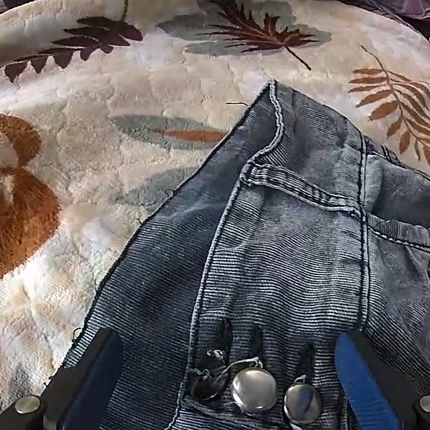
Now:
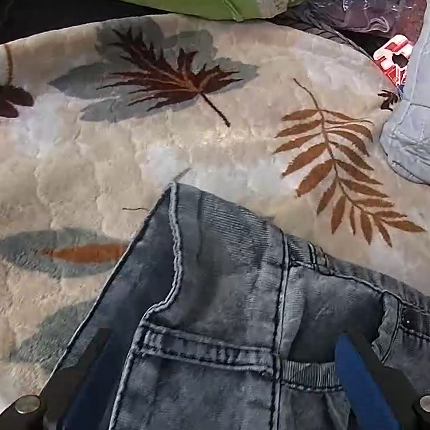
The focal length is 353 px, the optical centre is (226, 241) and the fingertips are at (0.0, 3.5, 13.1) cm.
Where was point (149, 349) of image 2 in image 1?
[255, 179]
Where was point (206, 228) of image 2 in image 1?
[299, 114]
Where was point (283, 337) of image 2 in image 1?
[366, 197]
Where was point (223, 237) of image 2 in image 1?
[312, 124]
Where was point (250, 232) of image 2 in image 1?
[333, 122]
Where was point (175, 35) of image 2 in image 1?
[261, 2]
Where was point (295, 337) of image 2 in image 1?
[376, 200]
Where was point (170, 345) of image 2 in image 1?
[274, 175]
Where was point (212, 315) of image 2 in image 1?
[305, 174]
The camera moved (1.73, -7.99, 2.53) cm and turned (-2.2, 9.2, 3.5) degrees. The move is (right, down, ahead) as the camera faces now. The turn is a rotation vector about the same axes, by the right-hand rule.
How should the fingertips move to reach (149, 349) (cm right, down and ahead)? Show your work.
Same point in image 1: (255, 179)
Lens distortion: small
With the camera's turn undone = (255, 179) rotated by (2.2, -9.2, -3.5) degrees = (194, 165)
Disparity in y = 165 − 349 = -184 px
Pixels from centre = 165 − 241 = -76 px
Depth = (focal length × move down − pixels from centre × move ahead) / disparity = (353 × (-7.99) − (-76) × 2.53) / (-184) = (-2820.47 − (-192.28)) / (-184) = -2628.19 / (-184) = 14.3 cm
Right of the camera ≈ -3.3 cm
Down from the camera ≈ 4.6 cm
From the fingertips = (right, down, depth) − fingertips = (-3.3, 4.6, 14.3) − (0.0, 3.5, 13.1) = (-3.3, 1.1, 1.2) cm
Would the fingertips close on that exact spot? maybe
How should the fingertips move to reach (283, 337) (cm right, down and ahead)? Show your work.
Same point in image 1: (366, 197)
Lens distortion: significant, but it mostly cancels in the depth
With the camera's turn undone = (366, 197) rotated by (2.2, -9.2, -3.5) degrees = (301, 179)
Disparity in y = 179 − 337 = -158 px
Pixels from centre = 179 − 241 = -62 px
Depth = (focal length × move down − pixels from centre × move ahead) / disparity = (353 × (-7.99) − (-62) × 2.53) / (-158) = (-2820.47 − (-156.86)) / (-158) = -2663.61 / (-158) = 16.9 cm
Right of the camera ≈ 2.8 cm
Down from the camera ≈ 4.7 cm
From the fingertips = (right, down, depth) − fingertips = (2.8, 4.7, 16.9) − (0.0, 3.5, 13.1) = (2.8, 1.2, 3.8) cm
Would the fingertips close on that exact spot? no
